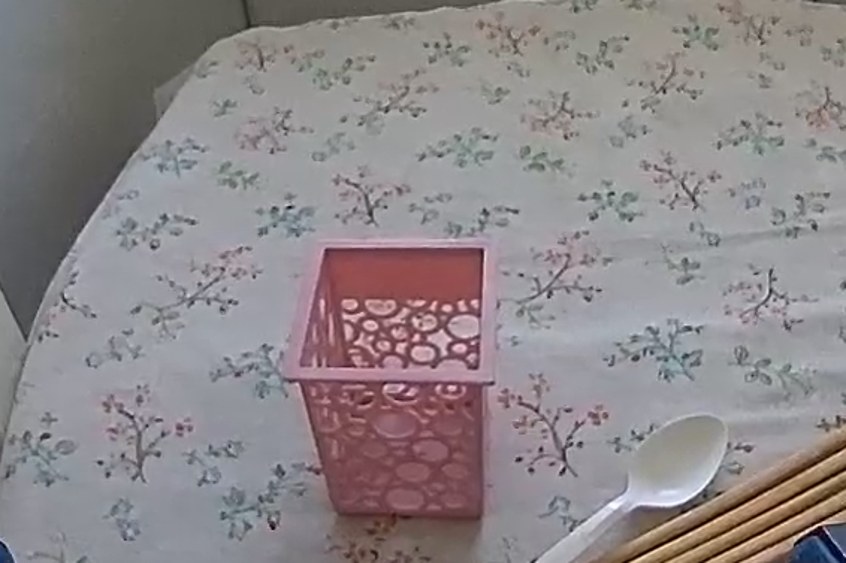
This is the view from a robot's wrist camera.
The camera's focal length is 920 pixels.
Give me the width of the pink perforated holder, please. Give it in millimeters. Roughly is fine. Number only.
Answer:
75
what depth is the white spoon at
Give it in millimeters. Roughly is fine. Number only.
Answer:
404
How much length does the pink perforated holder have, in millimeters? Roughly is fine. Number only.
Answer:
120
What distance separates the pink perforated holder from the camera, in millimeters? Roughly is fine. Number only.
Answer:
420
